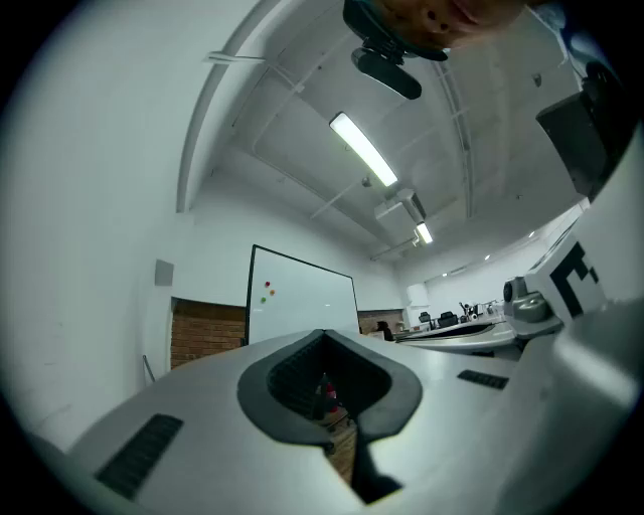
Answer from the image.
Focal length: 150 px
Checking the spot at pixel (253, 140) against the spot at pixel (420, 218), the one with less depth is the spot at pixel (253, 140).
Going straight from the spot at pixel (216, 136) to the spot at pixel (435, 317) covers 6.7 m.
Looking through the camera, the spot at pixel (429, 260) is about 4.3 m away.
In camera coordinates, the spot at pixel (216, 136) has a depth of 1.0 m.
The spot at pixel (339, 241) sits 3.1 m from the camera.
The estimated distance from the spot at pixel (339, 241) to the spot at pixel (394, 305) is 2.7 m.
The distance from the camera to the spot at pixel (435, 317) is 4.4 m.
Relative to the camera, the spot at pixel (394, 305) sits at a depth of 4.2 m.
